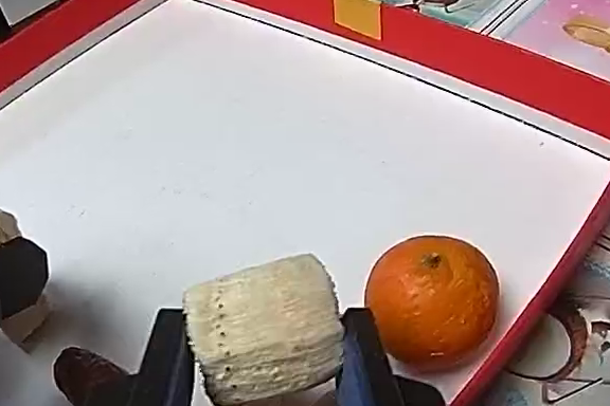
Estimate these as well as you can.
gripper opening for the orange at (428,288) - 3.2 centimetres.
